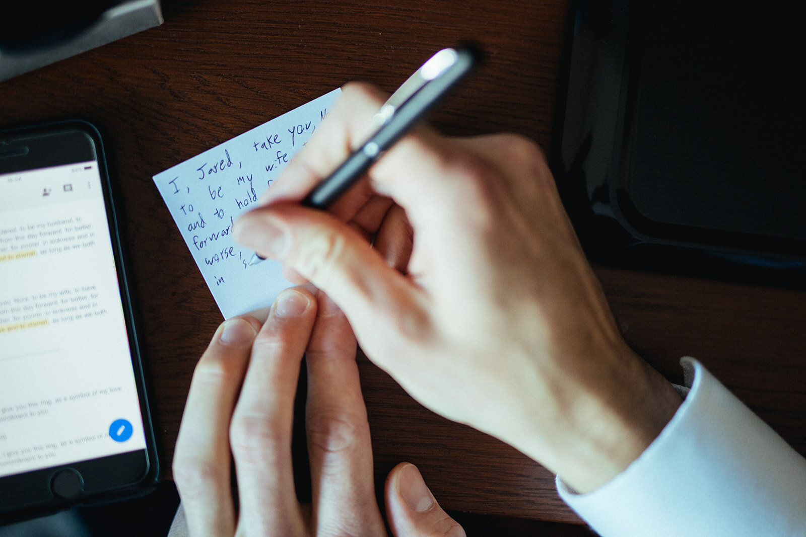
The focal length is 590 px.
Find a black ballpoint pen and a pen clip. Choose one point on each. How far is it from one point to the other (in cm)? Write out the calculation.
Black ballpoint pen: pixel (396, 122), depth ≈ 20.2 cm
Pen clip: pixel (417, 83), depth ≈ 20.6 cm
Difference across the image ≈ 1.6 cm
Depth difference = 20.6 - 20.2 = 0.4 cm
Distance = √(difference across the image² + depth difference²) = √(1.6² + 0.4²) = 1.6 cm
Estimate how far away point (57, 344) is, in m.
0.26
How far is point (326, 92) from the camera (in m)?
0.28
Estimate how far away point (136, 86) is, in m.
0.27
